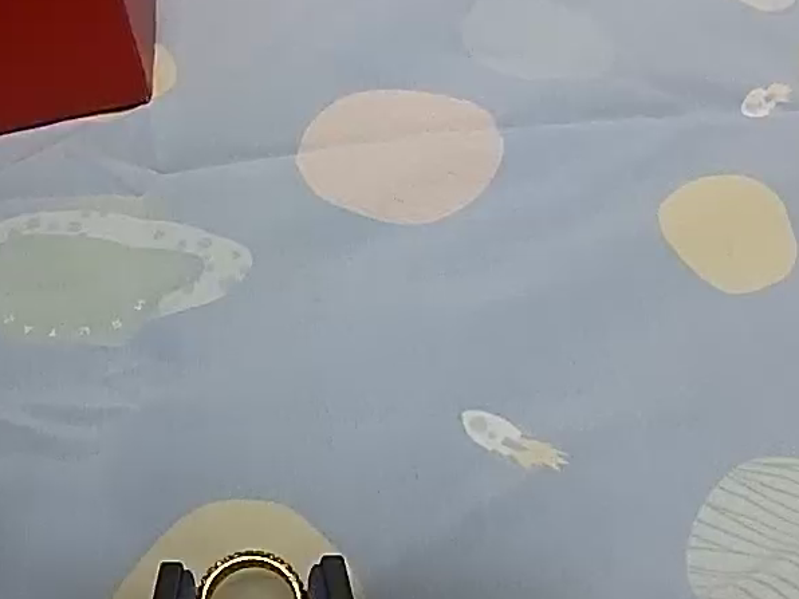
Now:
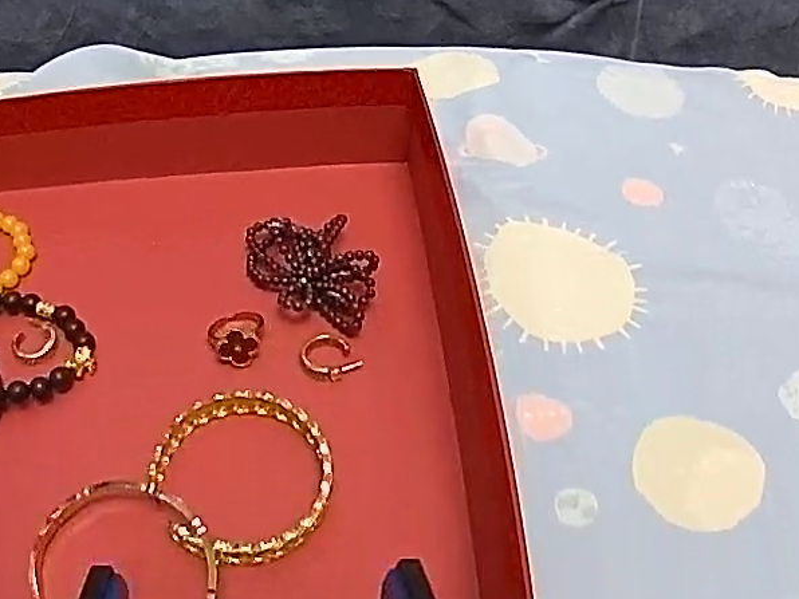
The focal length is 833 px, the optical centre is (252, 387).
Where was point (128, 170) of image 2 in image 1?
out of view
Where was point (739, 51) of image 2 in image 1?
out of view
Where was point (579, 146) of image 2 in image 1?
out of view
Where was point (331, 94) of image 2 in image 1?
out of view
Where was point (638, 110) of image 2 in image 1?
out of view
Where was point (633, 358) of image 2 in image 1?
out of view
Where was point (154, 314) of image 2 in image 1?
out of view
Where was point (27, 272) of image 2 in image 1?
out of view
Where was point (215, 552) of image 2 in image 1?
out of view
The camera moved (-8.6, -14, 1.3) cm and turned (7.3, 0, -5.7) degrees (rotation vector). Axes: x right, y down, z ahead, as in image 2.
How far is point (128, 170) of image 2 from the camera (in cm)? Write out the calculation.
In image 1: out of view, so can't triangulate
Estimated depth ≈ 34.8 cm
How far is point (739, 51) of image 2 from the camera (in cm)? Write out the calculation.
In image 1: out of view, so can't triangulate
Estimated depth ≈ 73.9 cm
